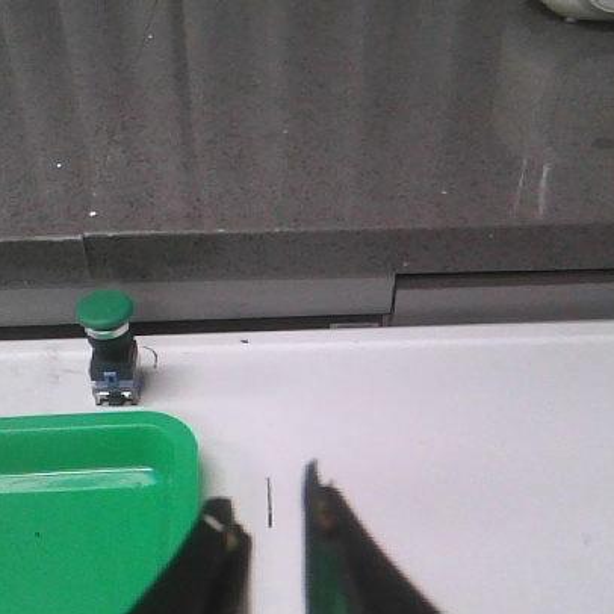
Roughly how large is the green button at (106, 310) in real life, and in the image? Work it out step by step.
True size ≈ 3.6 cm
Opposite edges: (76, 310), (132, 310)
Apparent size = 132 - 76 = 56 px
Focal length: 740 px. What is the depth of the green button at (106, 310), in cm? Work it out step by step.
Depth = focal length × true size / apparent size = 740 × 3.6 / 56 = 47.6 cm
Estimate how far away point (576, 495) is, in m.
0.453
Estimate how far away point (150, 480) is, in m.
0.465
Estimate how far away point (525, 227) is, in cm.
52.0
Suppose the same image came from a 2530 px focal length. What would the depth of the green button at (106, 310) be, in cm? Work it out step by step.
Depth = focal length × true size / apparent size = 2530 × 3.6 / 56 = 162.6 cm
